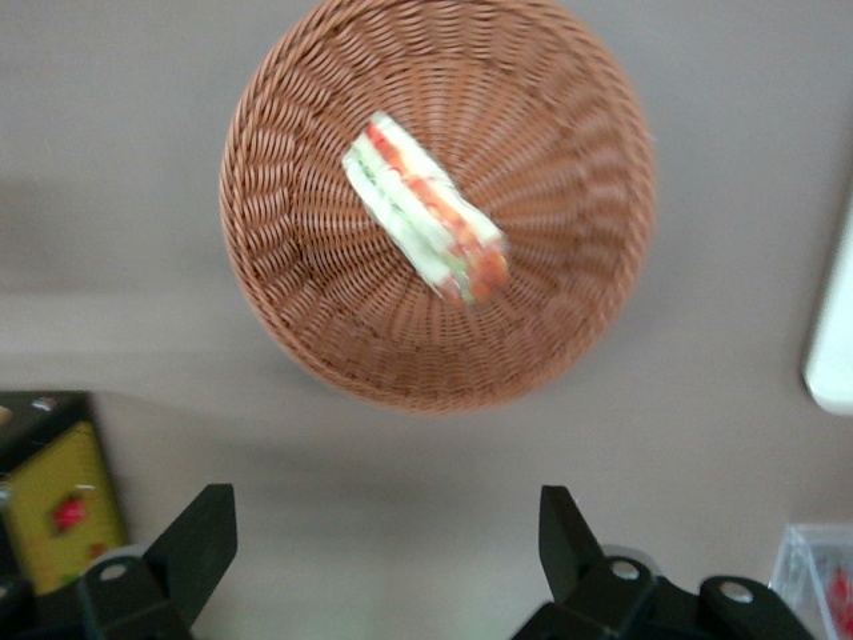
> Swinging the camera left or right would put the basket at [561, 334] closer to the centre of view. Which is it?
Right
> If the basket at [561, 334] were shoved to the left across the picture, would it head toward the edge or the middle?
The middle
